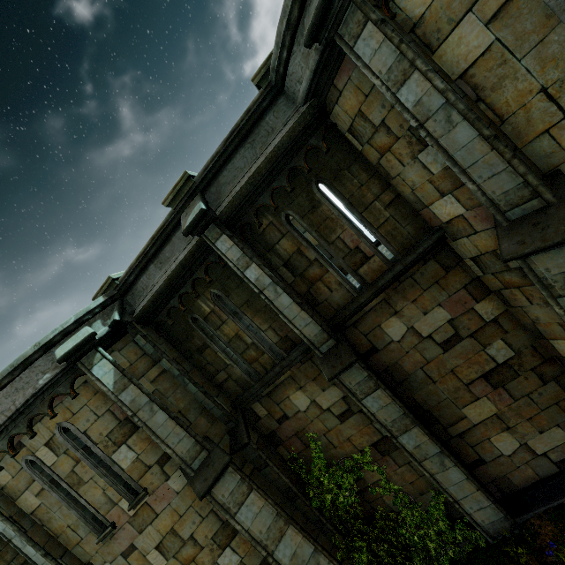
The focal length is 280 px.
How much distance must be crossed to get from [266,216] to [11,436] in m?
7.60

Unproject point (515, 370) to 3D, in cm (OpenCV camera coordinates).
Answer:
(491, 185, 596)

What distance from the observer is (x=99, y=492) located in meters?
6.57

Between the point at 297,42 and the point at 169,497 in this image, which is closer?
the point at 297,42

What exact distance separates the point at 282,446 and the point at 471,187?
294 inches

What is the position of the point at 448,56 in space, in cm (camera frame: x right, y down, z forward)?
(219, -299, 374)

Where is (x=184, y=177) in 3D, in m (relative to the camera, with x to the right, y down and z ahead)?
(-2.15, -2.33, 6.23)

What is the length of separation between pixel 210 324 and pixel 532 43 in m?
7.47

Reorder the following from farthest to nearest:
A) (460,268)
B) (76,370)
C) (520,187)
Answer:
1. (76,370)
2. (460,268)
3. (520,187)

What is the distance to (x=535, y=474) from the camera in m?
6.24

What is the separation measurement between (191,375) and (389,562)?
22.7ft

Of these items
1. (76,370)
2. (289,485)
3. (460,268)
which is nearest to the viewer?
(460,268)

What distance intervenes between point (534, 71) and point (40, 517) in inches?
487

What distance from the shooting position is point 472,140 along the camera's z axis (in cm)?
391

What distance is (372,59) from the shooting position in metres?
4.01

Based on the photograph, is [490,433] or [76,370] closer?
[490,433]

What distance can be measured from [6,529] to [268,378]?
6.82 m

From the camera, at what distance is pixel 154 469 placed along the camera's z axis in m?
6.83

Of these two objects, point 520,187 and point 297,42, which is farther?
point 297,42

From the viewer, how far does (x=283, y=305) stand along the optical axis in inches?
255

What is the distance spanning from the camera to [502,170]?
3.92 metres

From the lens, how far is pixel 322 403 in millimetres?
7242

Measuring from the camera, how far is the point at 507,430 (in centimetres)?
622
